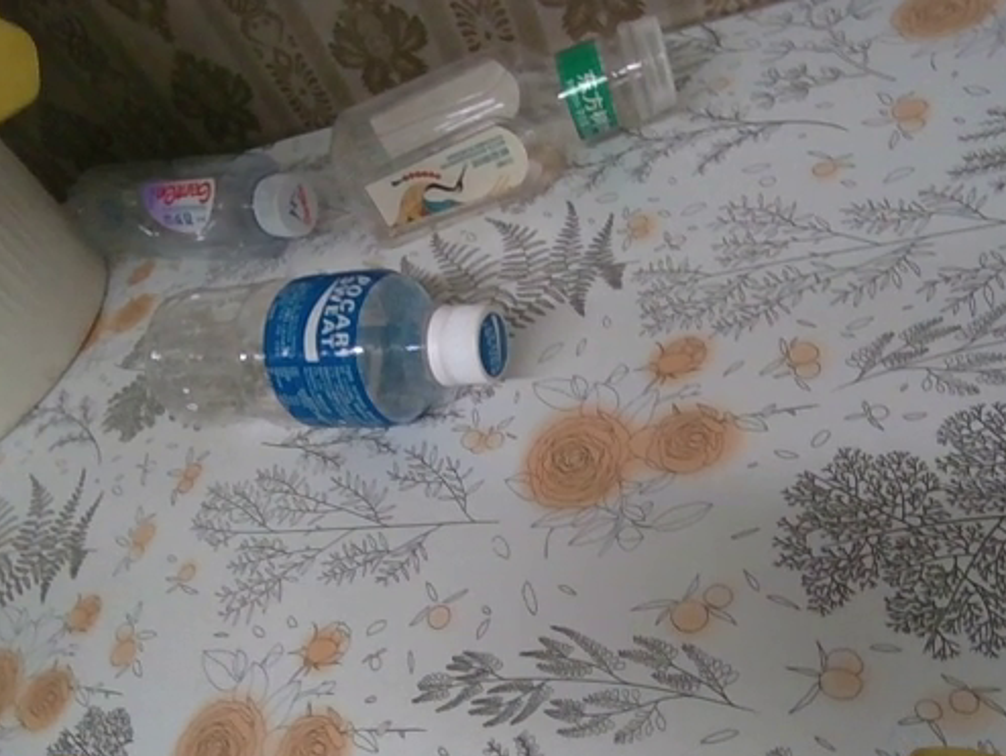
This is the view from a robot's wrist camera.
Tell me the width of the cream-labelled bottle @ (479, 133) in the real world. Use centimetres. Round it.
About 7 centimetres
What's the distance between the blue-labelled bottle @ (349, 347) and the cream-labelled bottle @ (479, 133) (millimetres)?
About 138 millimetres
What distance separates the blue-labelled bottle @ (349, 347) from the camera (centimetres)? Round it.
About 30 centimetres
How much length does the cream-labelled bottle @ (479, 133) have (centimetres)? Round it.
About 16 centimetres
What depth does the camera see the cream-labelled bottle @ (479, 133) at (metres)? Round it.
About 0.36 metres
